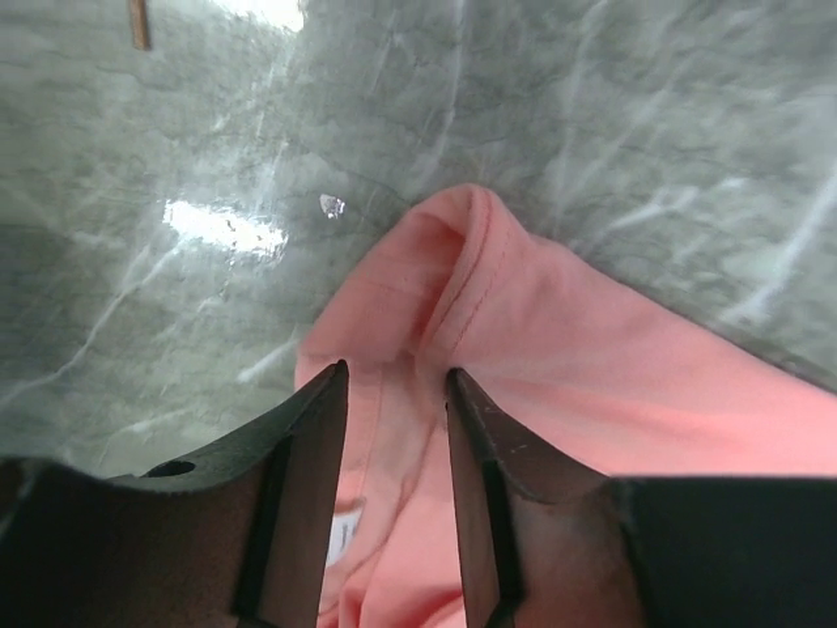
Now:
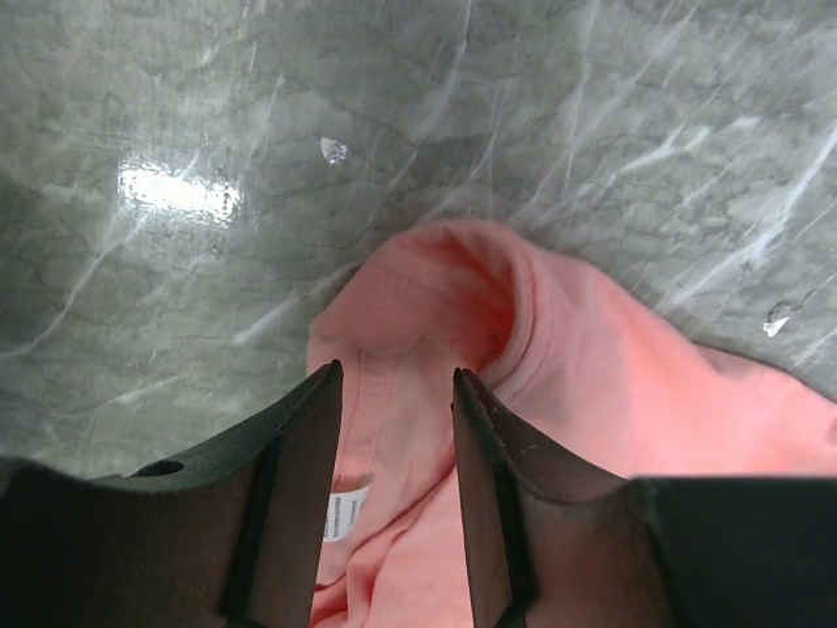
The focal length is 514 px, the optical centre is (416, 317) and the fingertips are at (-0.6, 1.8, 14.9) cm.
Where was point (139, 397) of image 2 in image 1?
[149, 427]
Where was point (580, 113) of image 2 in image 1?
[565, 173]
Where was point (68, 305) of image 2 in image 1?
[90, 340]
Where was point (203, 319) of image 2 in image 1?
[210, 357]
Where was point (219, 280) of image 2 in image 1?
[225, 321]
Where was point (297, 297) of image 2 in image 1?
[297, 339]
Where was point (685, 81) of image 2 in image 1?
[669, 145]
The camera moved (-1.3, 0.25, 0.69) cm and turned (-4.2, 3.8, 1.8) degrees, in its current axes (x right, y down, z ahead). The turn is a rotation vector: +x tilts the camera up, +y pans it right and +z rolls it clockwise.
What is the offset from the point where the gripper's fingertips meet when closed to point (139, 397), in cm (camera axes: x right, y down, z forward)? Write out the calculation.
In image 1: (149, 427)
Lens distortion: small
With the camera's turn undone = (149, 427) rotated by (4.2, -3.8, -1.8) degrees = (111, 400)
Parallax in x = 111 - 139 = -28 px
Pixels from centre = 111 - 416 = -305 px
Depth = (focal length * move right - pixels from centre * move ahead) / parallax = (514 * (-1.3) - (-305) * 0.69) / (-28) = (-668.2 - (-210.45)) / (-28) = -457.75 / (-28) = 16.3 cm
Right of the camera ≈ -8.9 cm
Down from the camera ≈ 2.6 cm
From the fingertips = (right, down, depth) - fingertips = (-8.9, 2.6, 16.3) - (-0.6, 1.8, 14.9) = (-8.3, 0.8, 1.4) cm
Between the fingers? no
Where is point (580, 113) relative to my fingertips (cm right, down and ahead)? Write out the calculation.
In image 1: (565, 173)
Lens distortion: small
With the camera's turn undone = (565, 173) rotated by (4.2, -3.8, -1.8) degrees = (527, 130)
Parallax in x = 527 - 580 = -53 px
Pixels from centre = 527 - 416 = 111 px
Depth = (focal length * move right - pixels from centre * move ahead) / parallax = (514 * (-1.3) - 111 * 0.69) / (-53) = (-668.2 - 76.59) / (-53) = -744.79 / (-53) = 14.1 cm
Right of the camera = (x - centre x) * depth / focal length = (580 - 416) * 14.1 / 514 = 4.5 cm
Down from the camera = (y - centre y) * depth / focal length = (113 - 317) * 14.1 / 514 = -5.6 cm
From the fingertips = (right, down, depth) - fingertips = (4.5, -5.6, 14.1) - (-0.6, 1.8, 14.9) = (5.1, -7.4, -0.8) cm
Between the fingers? no
